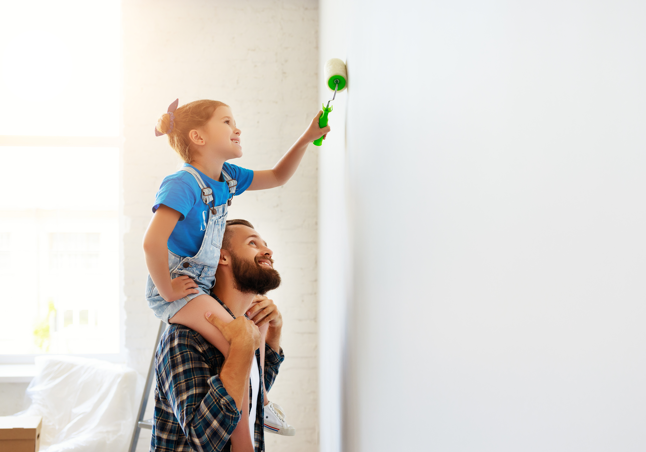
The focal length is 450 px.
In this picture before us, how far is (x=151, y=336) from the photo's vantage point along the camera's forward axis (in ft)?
9.44

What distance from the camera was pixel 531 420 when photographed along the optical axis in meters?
0.32

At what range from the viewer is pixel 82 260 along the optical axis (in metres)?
3.22

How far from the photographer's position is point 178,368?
1228 millimetres

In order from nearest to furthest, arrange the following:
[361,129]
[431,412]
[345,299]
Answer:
1. [431,412]
2. [361,129]
3. [345,299]

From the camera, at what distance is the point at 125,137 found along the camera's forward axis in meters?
2.90

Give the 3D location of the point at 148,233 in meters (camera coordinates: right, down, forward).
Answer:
(-0.46, 0.02, 1.18)

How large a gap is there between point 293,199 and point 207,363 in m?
1.76

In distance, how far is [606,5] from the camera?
0.82 feet

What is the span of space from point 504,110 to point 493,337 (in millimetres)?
190

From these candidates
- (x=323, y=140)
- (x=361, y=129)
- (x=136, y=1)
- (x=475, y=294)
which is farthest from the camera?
(x=136, y=1)

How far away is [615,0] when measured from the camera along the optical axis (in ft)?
0.79

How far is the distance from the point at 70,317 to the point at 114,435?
108 cm

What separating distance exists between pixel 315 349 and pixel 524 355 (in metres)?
2.69

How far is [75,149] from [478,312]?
3.46 metres

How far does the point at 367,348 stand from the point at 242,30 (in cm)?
260

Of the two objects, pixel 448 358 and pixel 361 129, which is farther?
pixel 361 129

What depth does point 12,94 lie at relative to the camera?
322 cm

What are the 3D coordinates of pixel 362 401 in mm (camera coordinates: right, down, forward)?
(94, 419, 1065)

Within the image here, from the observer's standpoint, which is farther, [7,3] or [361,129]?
[7,3]

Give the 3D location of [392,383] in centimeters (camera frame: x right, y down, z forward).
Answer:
(12, 27, 76)

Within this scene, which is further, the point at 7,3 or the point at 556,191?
the point at 7,3

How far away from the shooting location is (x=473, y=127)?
43cm
